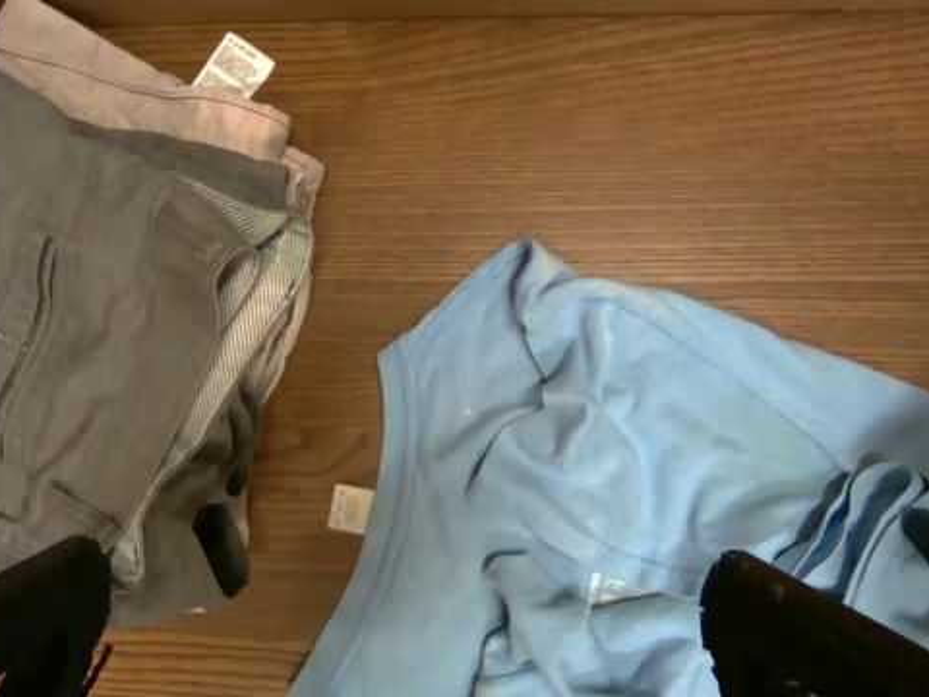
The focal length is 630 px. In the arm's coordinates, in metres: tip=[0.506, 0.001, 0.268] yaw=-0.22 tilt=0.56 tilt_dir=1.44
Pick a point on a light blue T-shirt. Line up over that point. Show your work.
Light blue T-shirt: pixel (626, 438)
Spot straight below the gripper: (432, 457)
Error right in the image ≈ 0.109 m
Error up in the image ≈ 0.013 m
Image right, in the arm's axes = (cos(yaw), sin(yaw)) = (cos(-0.22), sin(-0.22)) = (0.976, -0.218)
Image up, in the arm's axes = (-sin(yaw), cos(yaw)) = (0.218, 0.976)
Move = error right × image right + error up × image up = 0.109 × (0.976, -0.218) + 0.013 × (0.218, 0.976) = (0.109, -0.011) m
Goal = tip + move = (0.506, 0.001) + (0.109, -0.011) = (0.615, -0.010) m
Distance to move = √(0.109² + (-0.011)²) = 0.110 m
Lined up already (within 0.02 m)? 0.110 ≥ 0.02, so no
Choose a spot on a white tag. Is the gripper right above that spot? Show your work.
White tag: pixel (239, 68)
Spot straight below the gripper: (432, 457)
Error right in the image ≈ -0.124 m
Error up in the image ≈ 0.239 m
Image right, in the arm's axes = (cos(yaw), sin(yaw)) = (cos(-0.22), sin(-0.22)) = (0.976, -0.218)
Image up, in the arm's axes = (-sin(yaw), cos(yaw)) = (0.218, 0.976)
Move = error right × image right + error up × image up = -0.124 × (0.976, -0.218) + 0.239 × (0.218, 0.976) = (-0.069, 0.260) m
Goal = tip + move = (0.506, 0.001) + (-0.069, 0.260) = (0.437, 0.261) m
Distance to move = √((-0.069)² + 0.260²) = 0.269 m
Lined up (within 0.02 m)? 0.269 ≥ 0.02, so no
